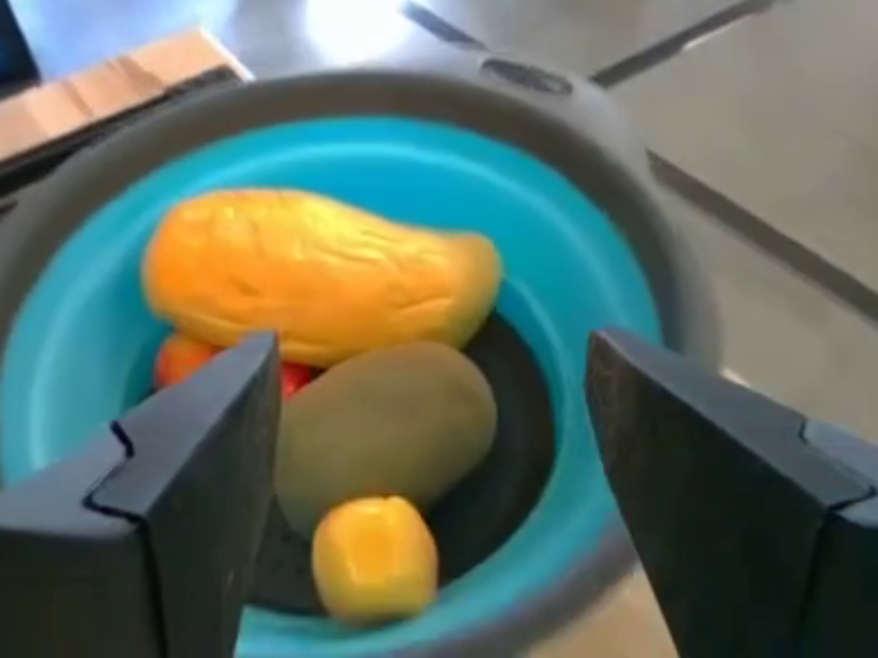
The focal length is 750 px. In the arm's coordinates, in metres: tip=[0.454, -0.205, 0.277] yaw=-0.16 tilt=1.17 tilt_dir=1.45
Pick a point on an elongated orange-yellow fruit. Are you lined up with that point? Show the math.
Elongated orange-yellow fruit: pixel (316, 270)
Where the gripper would land if lowered straight down: (461, 587)
Gap right in the image ≈ -0.037 m
Gap up in the image ≈ 0.095 m
Image right, in the arm's axes = (cos(yaw), sin(yaw)) = (cos(-0.16), sin(-0.16)) = (0.987, -0.159)
Image up, in the arm's axes = (-sin(yaw), cos(yaw)) = (0.159, 0.987)
Move = gap right × image right + gap up × image up = -0.037 × (0.987, -0.159) + 0.095 × (0.159, 0.987) = (-0.021, 0.100) m
Goal = tip + move = (0.454, -0.205) + (-0.021, 0.100) = (0.433, -0.105) m
Distance to move = √((-0.021)² + 0.100²) = 0.102 m
Lined up (within 0.02 m)? 0.102 ≥ 0.02, so no
